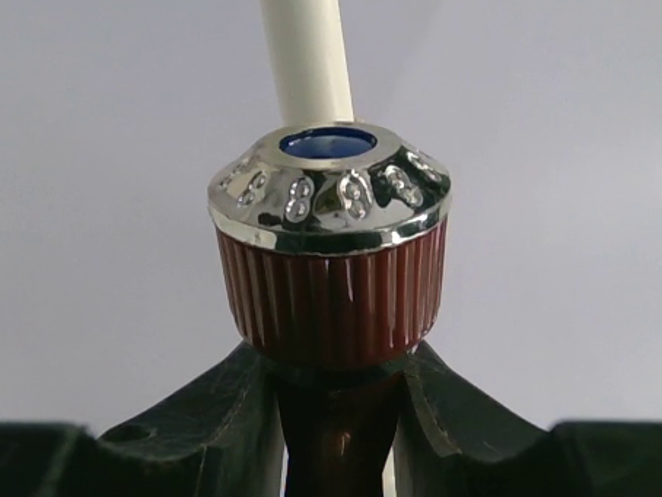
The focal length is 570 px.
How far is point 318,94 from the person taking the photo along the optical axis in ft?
0.609

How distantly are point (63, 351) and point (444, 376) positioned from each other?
610 mm

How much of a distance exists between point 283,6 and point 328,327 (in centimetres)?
12.6

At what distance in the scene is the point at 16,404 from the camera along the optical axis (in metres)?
0.614

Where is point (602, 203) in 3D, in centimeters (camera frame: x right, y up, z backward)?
(32.9, 5.4, -67.8)

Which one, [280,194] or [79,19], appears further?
[79,19]

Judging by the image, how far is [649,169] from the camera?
68.4 centimetres

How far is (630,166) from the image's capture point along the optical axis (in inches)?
26.83

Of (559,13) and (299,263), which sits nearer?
(299,263)

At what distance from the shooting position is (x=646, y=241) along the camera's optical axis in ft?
2.252

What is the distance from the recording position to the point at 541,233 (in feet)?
2.198

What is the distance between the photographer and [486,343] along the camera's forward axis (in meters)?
0.665

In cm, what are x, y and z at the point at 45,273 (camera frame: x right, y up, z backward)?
(-30.4, -2.7, -61.4)

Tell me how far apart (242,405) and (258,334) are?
0.035 ft

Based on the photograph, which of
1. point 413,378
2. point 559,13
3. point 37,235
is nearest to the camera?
point 413,378

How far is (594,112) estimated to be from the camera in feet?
2.213

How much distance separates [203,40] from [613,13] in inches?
19.10

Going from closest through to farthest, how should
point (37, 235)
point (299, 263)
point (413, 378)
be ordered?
point (299, 263)
point (413, 378)
point (37, 235)

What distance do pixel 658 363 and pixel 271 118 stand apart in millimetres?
555

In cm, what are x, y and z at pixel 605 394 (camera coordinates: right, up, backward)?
(33.7, -17.9, -68.4)

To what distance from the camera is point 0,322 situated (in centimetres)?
61.0

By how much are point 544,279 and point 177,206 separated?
1.417 feet

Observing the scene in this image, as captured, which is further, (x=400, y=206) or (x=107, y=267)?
(x=107, y=267)
